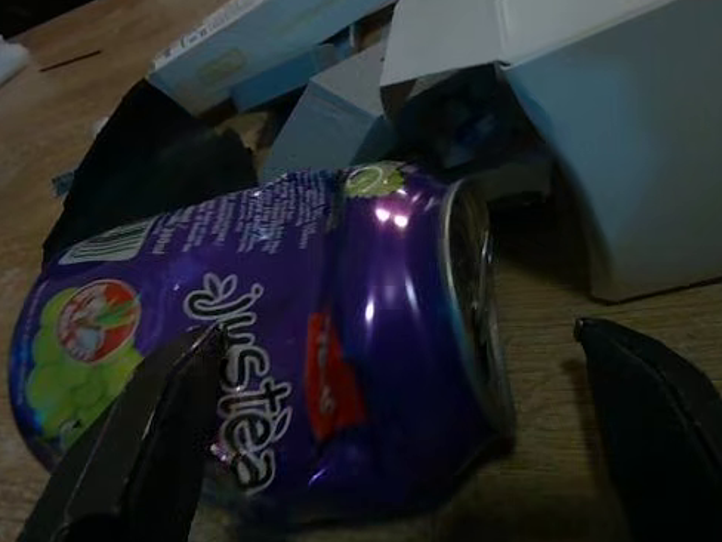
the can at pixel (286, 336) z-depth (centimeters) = 11.0
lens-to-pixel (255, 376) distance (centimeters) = 10.9
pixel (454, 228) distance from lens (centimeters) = 11.0
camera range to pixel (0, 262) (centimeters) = 27.3
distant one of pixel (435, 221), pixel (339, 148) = pixel (339, 148)
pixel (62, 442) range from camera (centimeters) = 11.5
